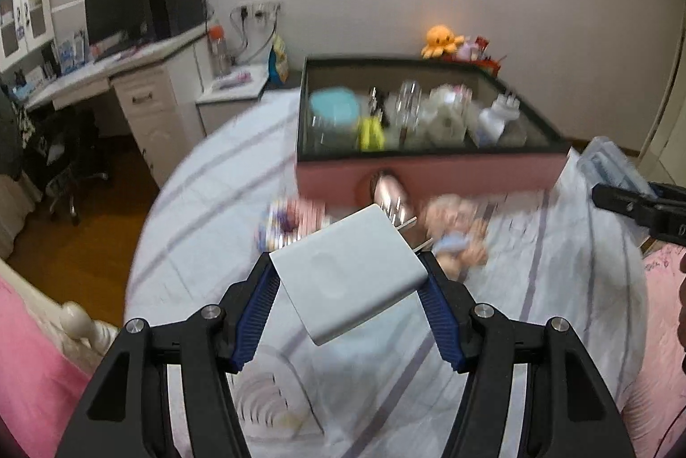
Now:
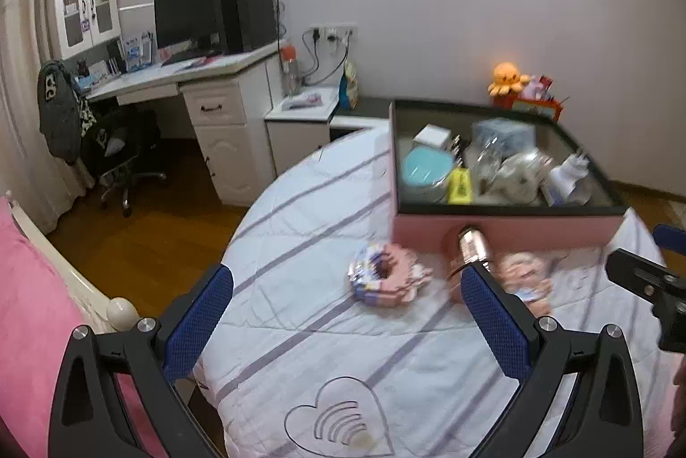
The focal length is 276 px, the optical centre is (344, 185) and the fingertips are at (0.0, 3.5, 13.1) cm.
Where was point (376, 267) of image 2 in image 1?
[280, 222]
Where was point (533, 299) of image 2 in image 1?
[465, 242]
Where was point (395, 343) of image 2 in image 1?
[309, 307]
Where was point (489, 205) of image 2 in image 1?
[408, 150]
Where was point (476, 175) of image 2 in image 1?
[396, 124]
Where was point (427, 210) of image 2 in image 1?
[332, 156]
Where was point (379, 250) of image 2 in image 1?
[283, 205]
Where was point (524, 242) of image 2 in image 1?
[451, 187]
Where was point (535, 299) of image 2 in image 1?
[468, 241]
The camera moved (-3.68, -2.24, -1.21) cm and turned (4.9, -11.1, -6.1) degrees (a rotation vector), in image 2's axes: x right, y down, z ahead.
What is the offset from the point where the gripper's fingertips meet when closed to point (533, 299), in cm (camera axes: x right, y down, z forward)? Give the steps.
Same point in image 1: (465, 242)
Lens distortion: too large to triangulate
Depth ≈ 15.9 cm
Right of the camera ≈ 14.2 cm
Down from the camera ≈ 8.6 cm
Offset = (right, down, depth) - fingertips = (14.2, 8.6, 15.9) - (0.0, 3.5, 13.1) = (14.2, 5.1, 2.8) cm
Would the fingertips close on that exact spot? no
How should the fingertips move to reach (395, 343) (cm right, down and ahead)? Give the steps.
Same point in image 1: (309, 307)
Lens distortion: too large to triangulate
Depth ≈ 17.4 cm
Right of the camera ≈ 3.7 cm
Down from the camera ≈ 11.5 cm
Offset = (right, down, depth) - fingertips = (3.7, 11.5, 17.4) - (0.0, 3.5, 13.1) = (3.7, 8.0, 4.3) cm
Would the fingertips close on that exact spot? no
